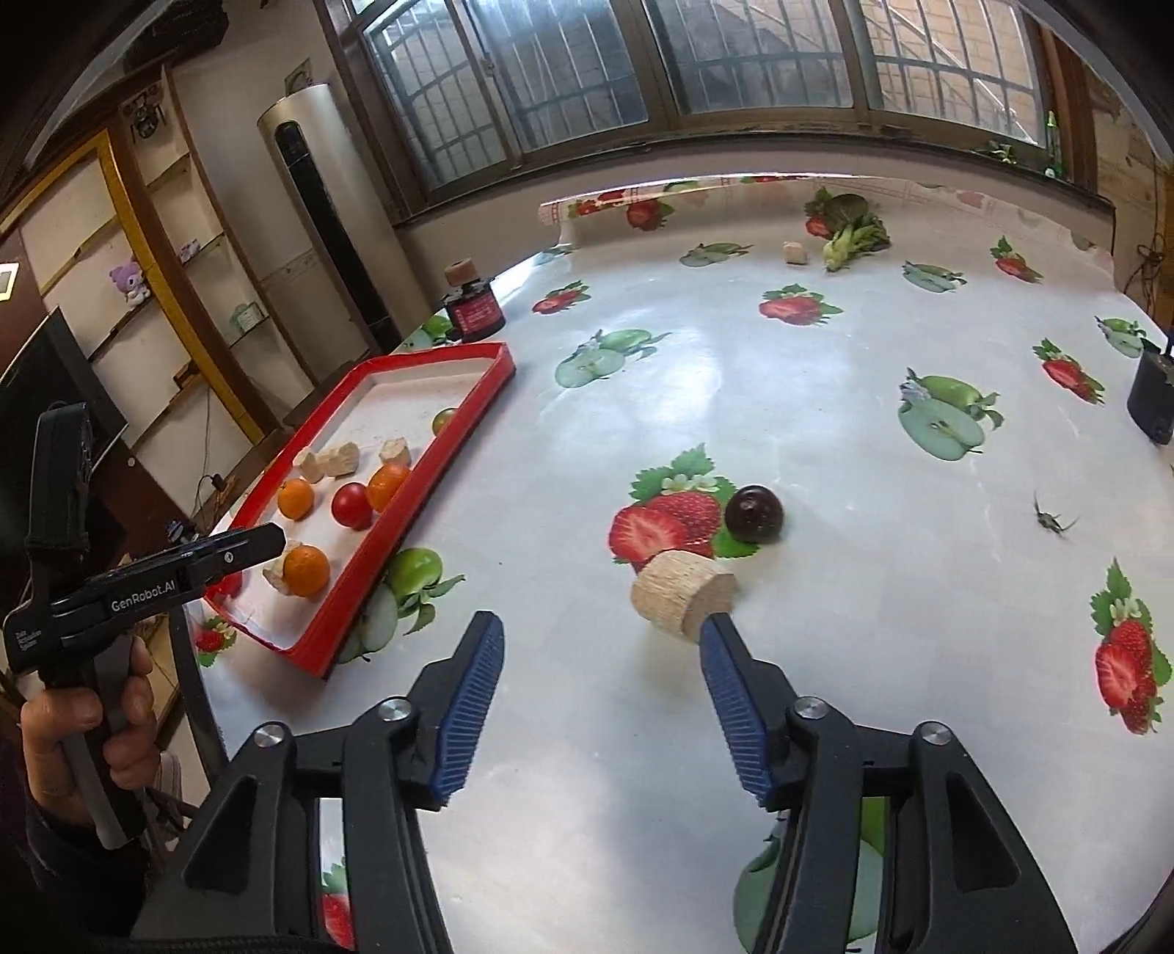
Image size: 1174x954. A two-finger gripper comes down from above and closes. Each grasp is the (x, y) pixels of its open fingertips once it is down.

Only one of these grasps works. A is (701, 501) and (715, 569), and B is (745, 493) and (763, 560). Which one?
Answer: B

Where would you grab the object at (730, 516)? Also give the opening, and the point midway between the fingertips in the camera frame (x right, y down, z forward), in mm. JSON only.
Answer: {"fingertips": [[740, 482], [770, 574]], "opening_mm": 58, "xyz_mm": [74, 9, 206]}

